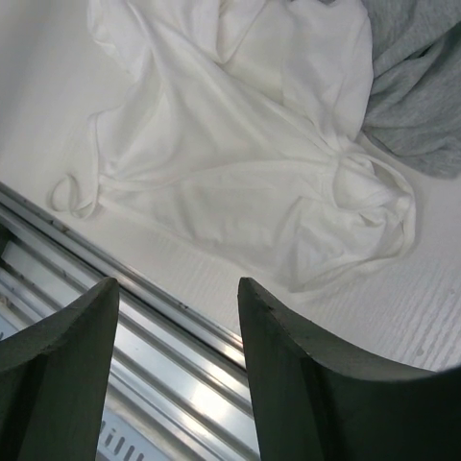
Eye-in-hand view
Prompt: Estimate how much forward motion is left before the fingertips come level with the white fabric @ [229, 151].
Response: Approx. 0.169 metres

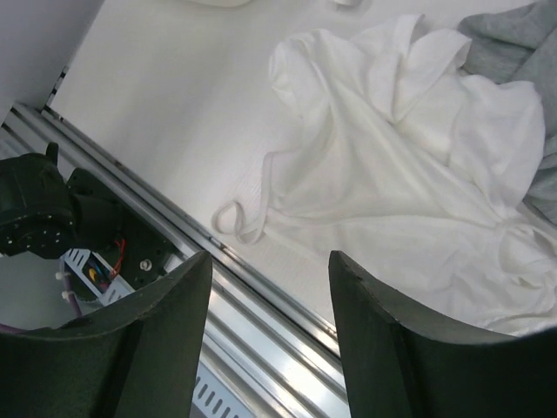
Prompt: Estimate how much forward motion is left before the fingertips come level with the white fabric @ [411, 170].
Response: Approx. 0.137 metres

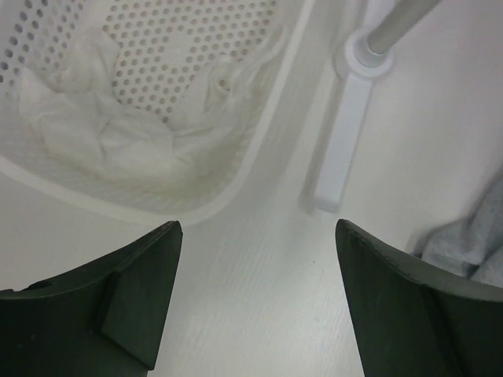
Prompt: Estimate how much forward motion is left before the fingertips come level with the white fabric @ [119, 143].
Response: Approx. 0.124 metres

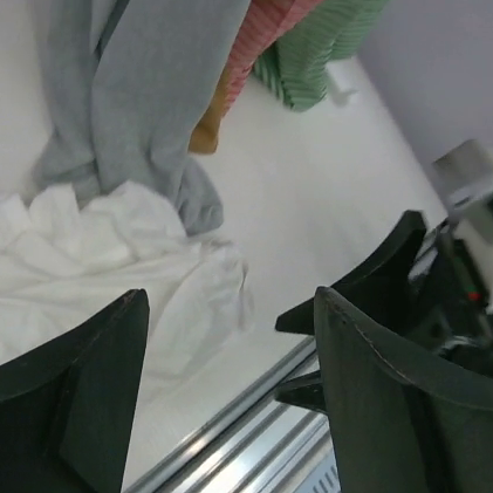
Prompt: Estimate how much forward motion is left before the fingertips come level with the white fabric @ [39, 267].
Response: Approx. 0.153 metres

